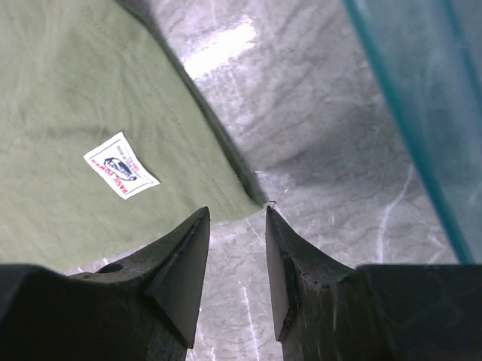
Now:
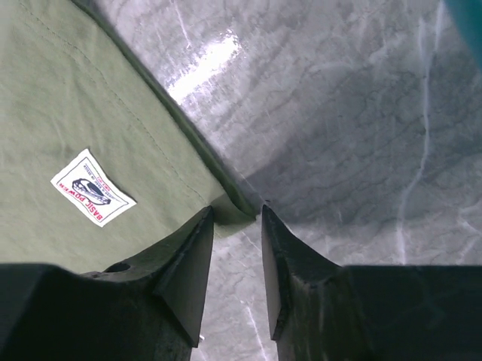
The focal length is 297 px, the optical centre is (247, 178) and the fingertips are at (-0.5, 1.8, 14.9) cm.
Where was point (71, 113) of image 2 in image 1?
[114, 100]
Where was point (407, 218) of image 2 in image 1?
[387, 228]
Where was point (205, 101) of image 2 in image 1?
[234, 112]
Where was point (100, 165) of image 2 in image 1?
[132, 147]
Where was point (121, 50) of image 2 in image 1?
[166, 52]
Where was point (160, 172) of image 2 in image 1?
[185, 159]
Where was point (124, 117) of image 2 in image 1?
[160, 109]
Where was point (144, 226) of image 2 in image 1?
[165, 202]
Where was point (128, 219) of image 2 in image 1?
[150, 195]
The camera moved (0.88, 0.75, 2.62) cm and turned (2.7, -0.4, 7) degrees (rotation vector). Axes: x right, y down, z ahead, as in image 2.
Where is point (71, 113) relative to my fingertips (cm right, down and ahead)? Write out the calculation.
Match in image 1: (114, 100)
Lens distortion: small
Without the rotation = (114, 100) rotated by (-2.7, 0.4, -7) degrees = (110, 131)
Parallax in x = 110 - 71 = 39 px
Pixels from centre = 110 - 247 = -137 px
Depth = (focal length * move right - pixels from centre * move ahead) / parallax = (297 * 0.88 - (-137) * 2.62) / 39 = (261.36 - (-358.94)) / 39 = 620.3 / 39 = 15.9 cm
Right of the camera = (x - centre x) * depth / focal length = (71 - 247) * 15.9 / 297 = -9.4 cm
Down from the camera = (y - centre y) * depth / focal length = (113 - 178) * 15.9 / 297 = -3.5 cm
Offset = (right, down, depth) - fingertips = (-9.4, -3.5, 15.9) - (-0.5, 1.8, 14.9) = (-8.9, -5.3, 1.0) cm
Between the fingers? no
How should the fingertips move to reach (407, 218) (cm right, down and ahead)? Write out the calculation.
Match in image 1: (387, 228)
Lens distortion: small
Without the rotation = (387, 228) rotated by (-2.7, 0.4, -7) degrees = (397, 225)
Parallax in x = 397 - 407 = -10 px
Pixels from centre = 397 - 247 = 150 px
Depth = (focal length * move right - pixels from centre * move ahead) / parallax = (297 * 0.88 - 150 * 2.62) / (-10) = (261.36 - 393) / (-10) = -131.64 / (-10) = 13.2 cm
Right of the camera = (x - centre x) * depth / focal length = (407 - 247) * 13.2 / 297 = 7.1 cm
Down from the camera = (y - centre y) * depth / focal length = (218 - 178) * 13.2 / 297 = 1.8 cm
Offset = (right, down, depth) - fingertips = (7.1, 1.8, 13.2) - (-0.5, 1.8, 14.9) = (7.6, 0.0, -1.7) cm
Between the fingers? no
